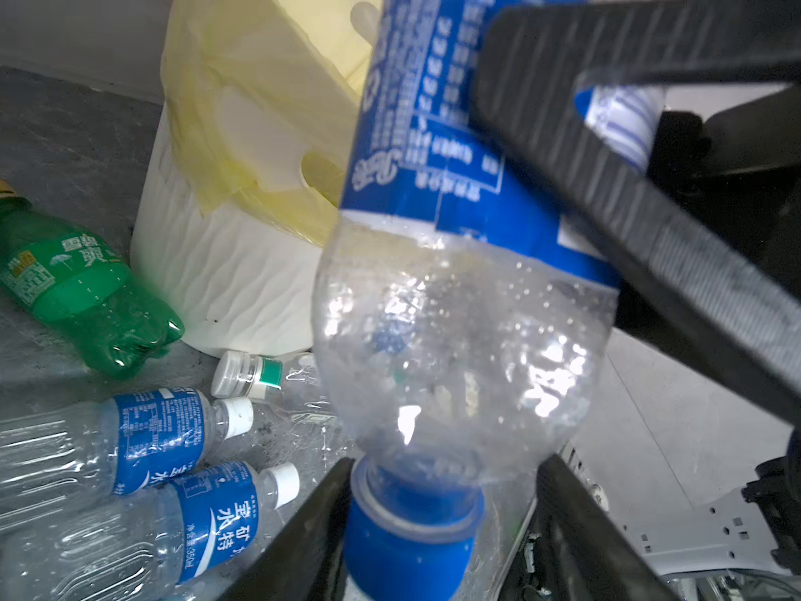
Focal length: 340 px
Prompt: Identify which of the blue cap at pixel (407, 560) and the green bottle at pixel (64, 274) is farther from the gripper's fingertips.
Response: The green bottle

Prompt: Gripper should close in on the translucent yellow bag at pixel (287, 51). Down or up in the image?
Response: Up

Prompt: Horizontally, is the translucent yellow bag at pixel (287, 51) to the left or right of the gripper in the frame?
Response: Left

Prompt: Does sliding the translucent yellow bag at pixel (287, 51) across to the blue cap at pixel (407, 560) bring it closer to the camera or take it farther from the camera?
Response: Closer

